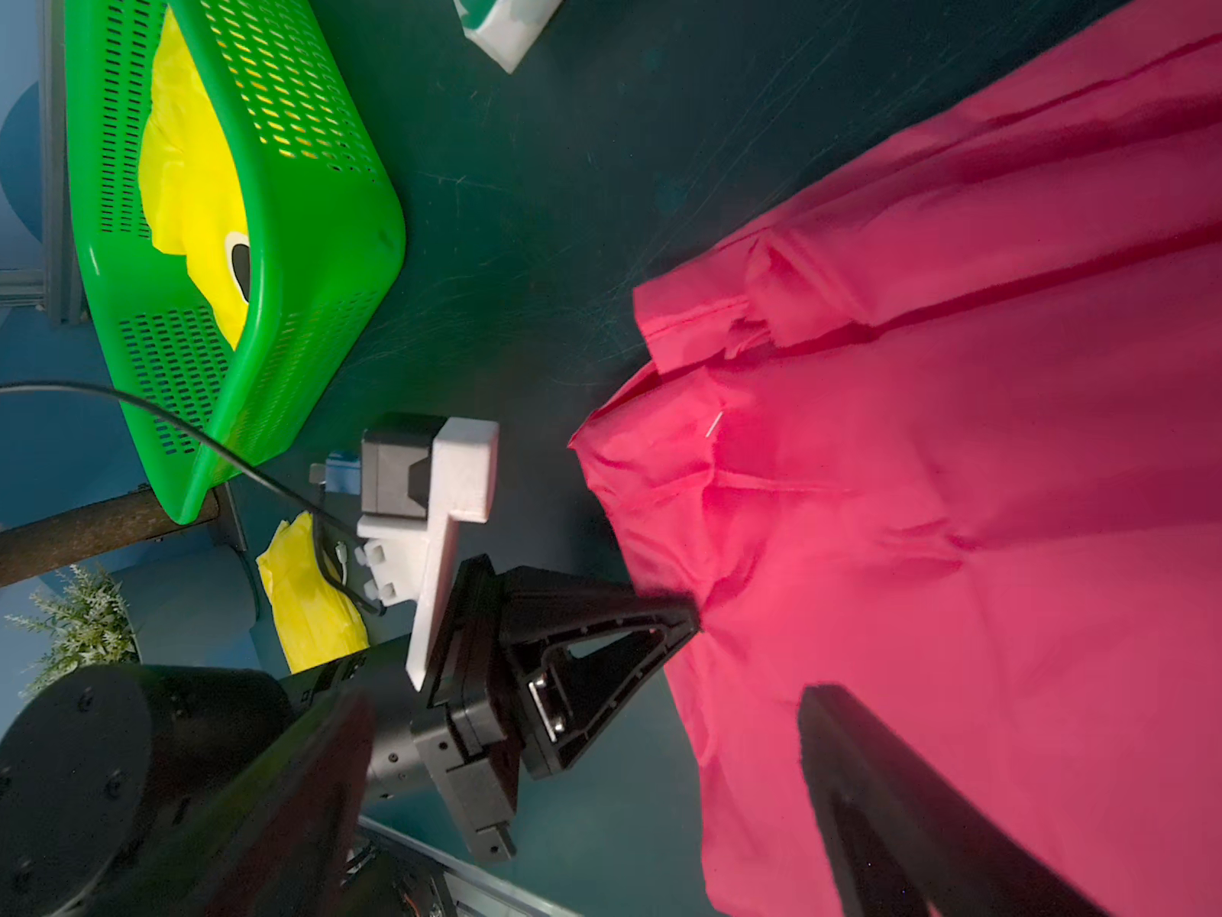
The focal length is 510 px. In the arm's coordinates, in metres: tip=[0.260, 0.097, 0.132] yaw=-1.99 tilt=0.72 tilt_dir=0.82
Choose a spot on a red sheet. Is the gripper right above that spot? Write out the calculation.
Red sheet: pixel (951, 447)
Spot straight below the gripper: (780, 535)
Offset right in the image ≈ 0.044 m
Offset up in the image ≈ 0.037 m
Image right, in the arm's axes = (cos(yaw), sin(yaw)) = (cos(-1.99), sin(-1.99)) = (-0.407, -0.913)
Image up, in the arm's axes = (-sin(yaw), cos(yaw)) = (0.913, -0.407)
Move = offset right × image right + offset up × image up = 0.044 × (-0.407, -0.913) + 0.037 × (0.913, -0.407) = (0.016, -0.055) m
Target = tip + move = (0.260, 0.097) + (0.016, -0.055) = (0.276, 0.042) m
Length of the move = √(0.016² + (-0.055)²) = 0.057 m
Lined up (within 0.02 m)? 0.057 ≥ 0.02, so no
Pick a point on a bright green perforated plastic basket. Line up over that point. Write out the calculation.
Bright green perforated plastic basket: pixel (324, 218)
Spot straight below the gripper: (780, 535)
Offset right in the image ≈ -0.209 m
Offset up in the image ≈ 0.110 m
Image right, in the arm's axes = (cos(yaw), sin(yaw)) = (cos(-1.99), sin(-1.99)) = (-0.407, -0.913)
Image up, in the arm's axes = (-sin(yaw), cos(yaw)) = (0.913, -0.407)
Move = offset right × image right + offset up × image up = -0.209 × (-0.407, -0.913) + 0.110 × (0.913, -0.407) = (0.185, 0.146) m
Target = tip + move = (0.260, 0.097) + (0.185, 0.146) = (0.445, 0.243) m
Length of the move = √(0.185² + 0.146²) = 0.236 m
Already lined up (within 0.02 m)? 0.236 ≥ 0.02, so no
